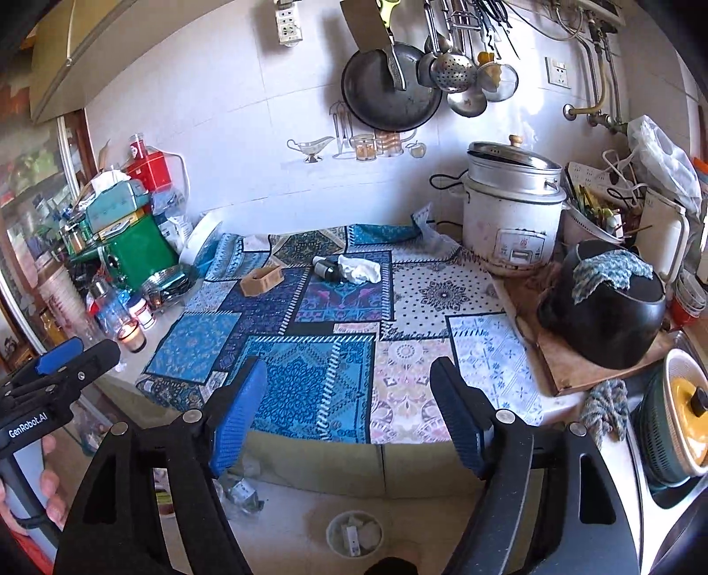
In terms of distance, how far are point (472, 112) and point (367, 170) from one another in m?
0.321

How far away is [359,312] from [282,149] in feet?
1.641

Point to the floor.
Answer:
[295, 527]

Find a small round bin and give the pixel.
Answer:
(354, 533)

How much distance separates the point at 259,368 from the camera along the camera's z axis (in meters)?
0.110

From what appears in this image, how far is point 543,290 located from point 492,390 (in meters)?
0.260

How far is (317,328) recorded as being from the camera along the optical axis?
1.697 ft

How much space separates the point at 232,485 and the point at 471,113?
1375 millimetres

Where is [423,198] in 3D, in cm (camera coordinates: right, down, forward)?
(21.2, -26.0, 70.1)

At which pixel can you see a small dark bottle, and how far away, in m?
[325,266], 0.630 m

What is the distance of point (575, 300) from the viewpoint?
0.312 metres

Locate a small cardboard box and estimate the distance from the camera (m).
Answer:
(262,280), 0.627 m

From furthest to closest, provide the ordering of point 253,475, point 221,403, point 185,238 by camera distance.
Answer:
point 253,475
point 185,238
point 221,403

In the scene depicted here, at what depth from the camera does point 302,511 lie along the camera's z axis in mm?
787

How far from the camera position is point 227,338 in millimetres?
530

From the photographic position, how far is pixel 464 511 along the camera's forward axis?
0.665 m

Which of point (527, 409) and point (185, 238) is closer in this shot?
point (527, 409)

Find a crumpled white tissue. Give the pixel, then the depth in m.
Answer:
[361, 268], 0.599 m

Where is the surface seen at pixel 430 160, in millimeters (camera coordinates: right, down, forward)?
(224, -349, 638)

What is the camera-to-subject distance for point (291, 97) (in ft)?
1.886

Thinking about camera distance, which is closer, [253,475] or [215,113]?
[215,113]

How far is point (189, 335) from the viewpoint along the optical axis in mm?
556
